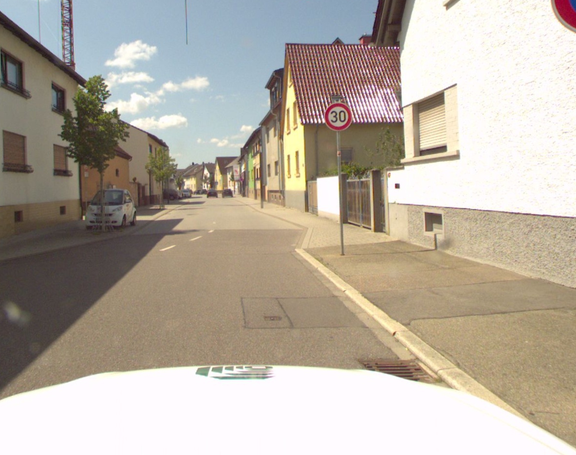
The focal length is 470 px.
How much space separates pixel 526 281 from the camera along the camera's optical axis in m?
6.96

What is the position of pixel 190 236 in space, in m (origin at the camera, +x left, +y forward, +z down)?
(3.08, 14.28, 0.26)

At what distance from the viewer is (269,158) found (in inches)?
1565

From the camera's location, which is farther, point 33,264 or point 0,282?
point 33,264

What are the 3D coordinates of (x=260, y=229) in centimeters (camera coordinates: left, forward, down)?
(104, 1605, 4)

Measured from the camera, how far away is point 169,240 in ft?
44.8

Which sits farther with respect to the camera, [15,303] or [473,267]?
[473,267]

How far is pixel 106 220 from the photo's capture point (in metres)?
17.0

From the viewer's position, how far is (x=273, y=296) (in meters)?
6.69

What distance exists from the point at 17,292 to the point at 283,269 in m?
4.51

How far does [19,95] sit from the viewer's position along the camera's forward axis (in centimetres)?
1550

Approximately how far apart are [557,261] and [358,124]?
818 inches

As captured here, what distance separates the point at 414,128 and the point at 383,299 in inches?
229

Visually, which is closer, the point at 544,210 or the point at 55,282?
the point at 544,210

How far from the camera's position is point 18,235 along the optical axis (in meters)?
15.2

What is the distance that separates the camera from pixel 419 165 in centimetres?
1083

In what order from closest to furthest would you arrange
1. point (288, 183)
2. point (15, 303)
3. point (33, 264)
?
point (15, 303), point (33, 264), point (288, 183)

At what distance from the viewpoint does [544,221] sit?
704 centimetres

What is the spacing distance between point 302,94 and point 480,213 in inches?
778

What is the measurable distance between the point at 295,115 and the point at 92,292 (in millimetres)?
23658

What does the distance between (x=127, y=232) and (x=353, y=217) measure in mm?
8035

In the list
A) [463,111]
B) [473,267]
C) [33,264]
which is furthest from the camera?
[33,264]

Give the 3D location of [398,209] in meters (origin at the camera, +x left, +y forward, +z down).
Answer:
(-2.66, 12.26, -0.49)
